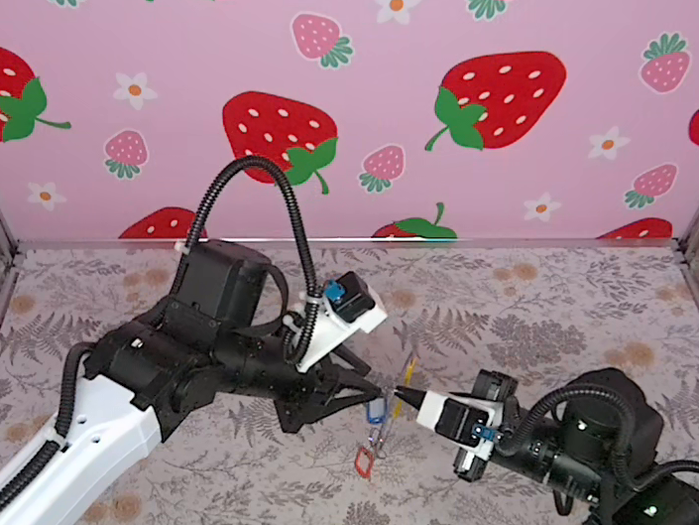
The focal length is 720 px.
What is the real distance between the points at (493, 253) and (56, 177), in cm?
73.7
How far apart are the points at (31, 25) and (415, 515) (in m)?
0.818
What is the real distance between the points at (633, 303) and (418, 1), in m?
0.583
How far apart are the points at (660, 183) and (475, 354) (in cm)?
43.9
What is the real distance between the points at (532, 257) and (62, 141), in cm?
78.7
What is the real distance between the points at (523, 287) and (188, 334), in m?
0.754
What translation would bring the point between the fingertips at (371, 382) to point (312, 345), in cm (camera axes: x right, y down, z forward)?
-5.8, -4.1, -11.0
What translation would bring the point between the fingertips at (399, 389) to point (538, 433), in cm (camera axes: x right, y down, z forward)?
11.2, 3.0, -7.9
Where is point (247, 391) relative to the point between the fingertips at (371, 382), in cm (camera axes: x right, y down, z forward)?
-11.5, 0.0, -8.4
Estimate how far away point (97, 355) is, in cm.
53.5
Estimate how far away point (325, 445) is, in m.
1.005
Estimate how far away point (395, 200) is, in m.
1.205
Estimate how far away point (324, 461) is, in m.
0.984
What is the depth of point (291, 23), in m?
0.983
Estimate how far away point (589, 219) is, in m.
1.245
